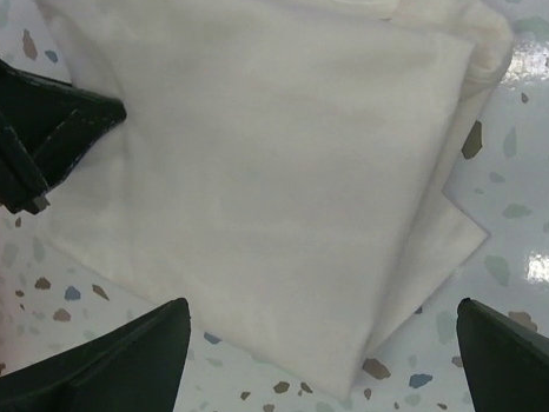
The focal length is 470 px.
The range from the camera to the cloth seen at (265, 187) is 284 mm.
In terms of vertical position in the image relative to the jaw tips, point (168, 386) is further down.
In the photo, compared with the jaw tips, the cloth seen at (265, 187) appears higher.
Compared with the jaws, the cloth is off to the left.
